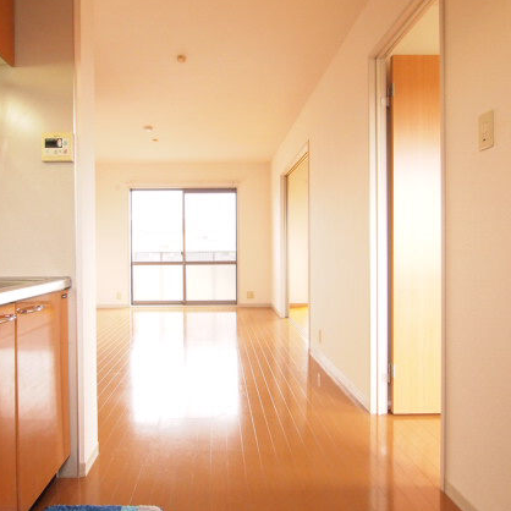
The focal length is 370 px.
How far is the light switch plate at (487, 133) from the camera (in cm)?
129.8
